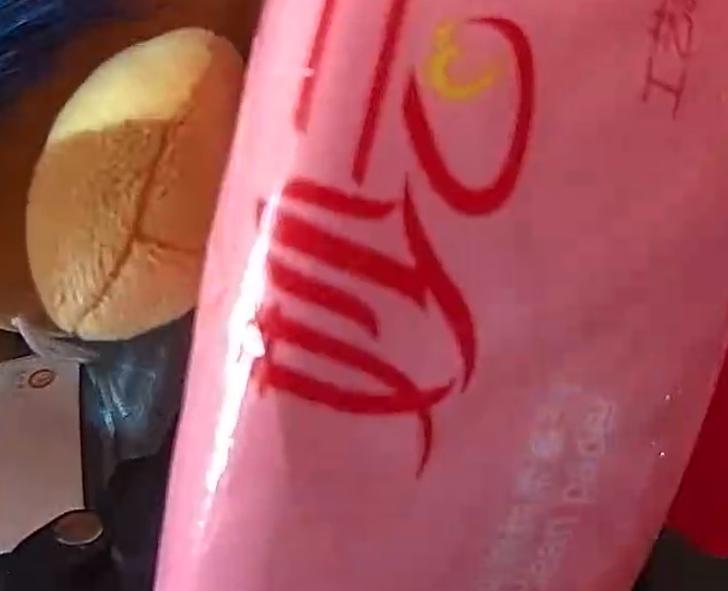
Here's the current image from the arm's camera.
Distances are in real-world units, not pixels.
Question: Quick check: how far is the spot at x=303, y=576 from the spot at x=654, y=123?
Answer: Roughly 53 millimetres.

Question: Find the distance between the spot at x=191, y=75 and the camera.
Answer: Approximately 73 millimetres.

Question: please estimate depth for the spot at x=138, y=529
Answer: The spot at x=138, y=529 sits about 81 millimetres away.

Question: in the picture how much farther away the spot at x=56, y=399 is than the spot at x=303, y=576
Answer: About 77 millimetres further away.

